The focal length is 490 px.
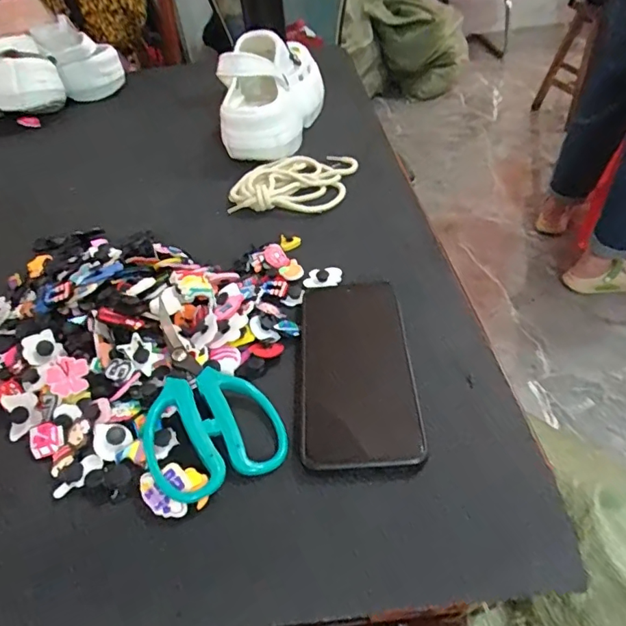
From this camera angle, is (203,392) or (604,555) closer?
(203,392)

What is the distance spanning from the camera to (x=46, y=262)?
1.601 ft

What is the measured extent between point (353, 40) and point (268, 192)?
235.4 cm

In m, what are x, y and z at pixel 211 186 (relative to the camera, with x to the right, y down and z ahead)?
(-0.134, -0.167, 0.651)

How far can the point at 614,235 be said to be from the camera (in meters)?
1.380

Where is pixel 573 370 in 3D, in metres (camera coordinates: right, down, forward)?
(0.679, 0.151, 1.282)

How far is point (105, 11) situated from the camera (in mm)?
943

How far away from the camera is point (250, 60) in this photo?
1.850ft

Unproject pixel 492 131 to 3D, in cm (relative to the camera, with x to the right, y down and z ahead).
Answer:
(88.4, -89.0, 241.8)

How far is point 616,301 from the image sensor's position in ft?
4.824

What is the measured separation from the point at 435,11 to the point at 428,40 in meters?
0.160

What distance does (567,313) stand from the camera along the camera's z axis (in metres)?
1.462

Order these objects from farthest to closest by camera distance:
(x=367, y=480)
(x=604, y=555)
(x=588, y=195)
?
(x=588, y=195) → (x=604, y=555) → (x=367, y=480)

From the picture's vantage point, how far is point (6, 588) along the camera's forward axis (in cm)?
27.7

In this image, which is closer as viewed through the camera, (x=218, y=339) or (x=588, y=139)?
(x=218, y=339)

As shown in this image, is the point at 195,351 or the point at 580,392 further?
the point at 580,392

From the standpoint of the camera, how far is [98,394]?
33.9 centimetres

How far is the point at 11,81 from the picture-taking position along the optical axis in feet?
2.407

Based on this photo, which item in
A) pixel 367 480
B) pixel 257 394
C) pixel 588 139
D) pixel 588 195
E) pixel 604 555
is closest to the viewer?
pixel 367 480

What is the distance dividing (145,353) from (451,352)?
22.5cm

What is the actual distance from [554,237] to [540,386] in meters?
0.700

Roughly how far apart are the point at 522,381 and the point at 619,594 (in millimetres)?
889

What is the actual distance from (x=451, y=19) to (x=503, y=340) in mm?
1860
